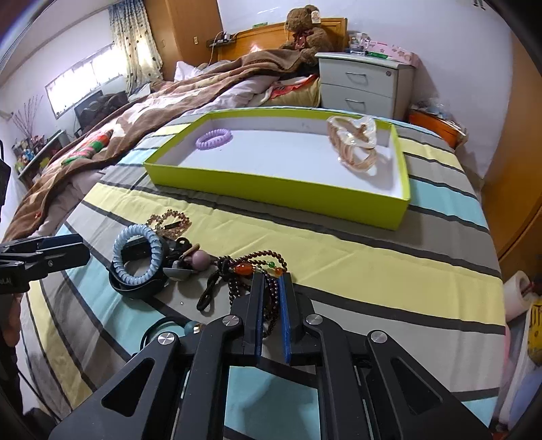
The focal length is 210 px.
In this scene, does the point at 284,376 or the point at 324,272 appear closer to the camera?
the point at 284,376

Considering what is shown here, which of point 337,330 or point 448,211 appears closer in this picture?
point 337,330

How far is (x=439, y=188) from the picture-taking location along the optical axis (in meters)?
0.168

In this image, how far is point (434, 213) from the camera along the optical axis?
150 mm

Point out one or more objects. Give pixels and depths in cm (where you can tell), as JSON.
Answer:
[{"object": "green tray", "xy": [271, 190], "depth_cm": 16.5}, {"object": "dark bead necklace", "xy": [253, 267]}]

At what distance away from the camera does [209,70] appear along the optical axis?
1349 mm

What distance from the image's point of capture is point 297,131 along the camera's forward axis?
266 millimetres

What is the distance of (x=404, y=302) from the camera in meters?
0.110

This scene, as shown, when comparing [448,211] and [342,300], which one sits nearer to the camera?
[342,300]

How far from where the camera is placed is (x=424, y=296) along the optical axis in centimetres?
10.8

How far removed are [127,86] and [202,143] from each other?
8.831 feet

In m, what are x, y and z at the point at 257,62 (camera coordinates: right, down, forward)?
(-0.064, -0.896, 0.873)

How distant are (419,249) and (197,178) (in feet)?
0.677

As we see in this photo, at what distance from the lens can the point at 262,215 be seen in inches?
6.91

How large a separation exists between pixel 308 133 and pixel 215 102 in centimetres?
52.9

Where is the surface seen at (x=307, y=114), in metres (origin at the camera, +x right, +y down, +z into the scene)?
(0.050, -0.150, 0.245)

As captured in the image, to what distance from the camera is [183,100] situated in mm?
826

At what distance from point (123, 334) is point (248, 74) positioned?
95.0 cm
